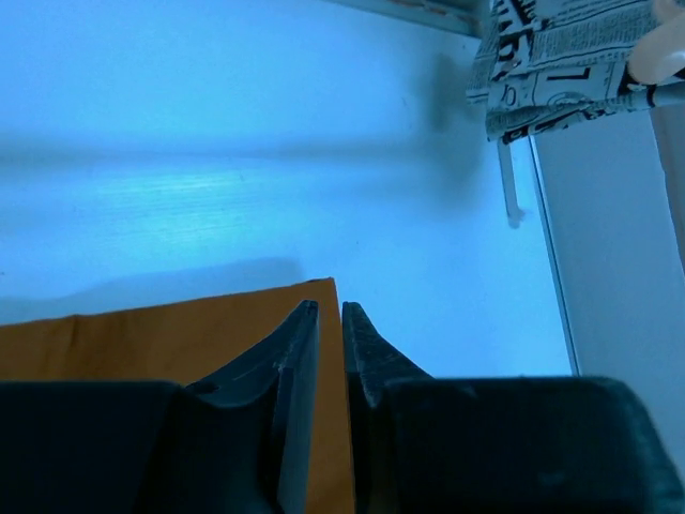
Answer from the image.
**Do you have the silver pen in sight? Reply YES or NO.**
NO

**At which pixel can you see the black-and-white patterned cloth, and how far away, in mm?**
(x=557, y=64), 422 millimeters

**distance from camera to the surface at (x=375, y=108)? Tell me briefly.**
The camera sees the surface at (x=375, y=108) at a depth of 510 millimeters.

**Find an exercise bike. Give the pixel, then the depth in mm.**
No exercise bike in view, so I can't say.

